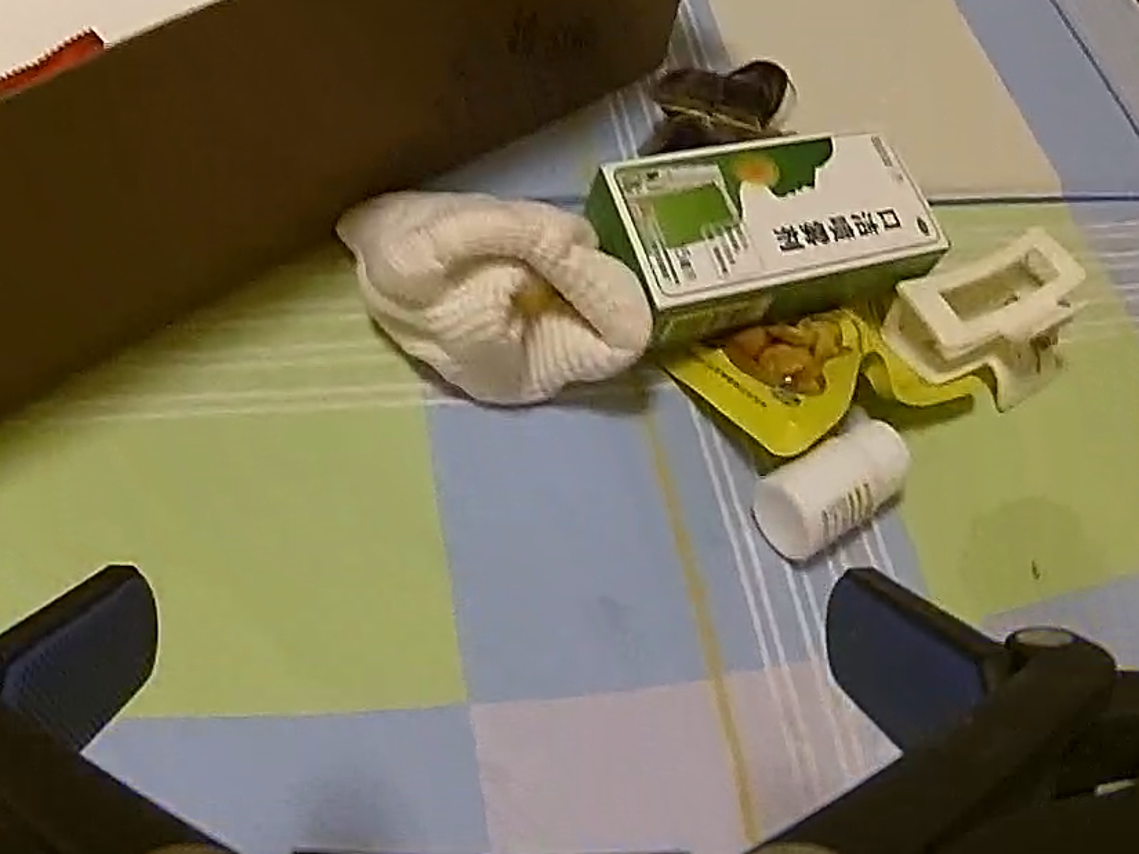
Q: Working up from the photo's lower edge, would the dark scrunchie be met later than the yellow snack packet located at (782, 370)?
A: yes
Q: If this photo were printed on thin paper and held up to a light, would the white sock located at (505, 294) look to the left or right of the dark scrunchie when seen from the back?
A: right
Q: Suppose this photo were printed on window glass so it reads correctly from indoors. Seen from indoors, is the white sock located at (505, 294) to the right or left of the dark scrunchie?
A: left
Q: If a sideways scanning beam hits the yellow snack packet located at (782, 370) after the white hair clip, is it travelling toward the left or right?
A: left
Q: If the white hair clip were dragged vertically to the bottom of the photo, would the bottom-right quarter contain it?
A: yes
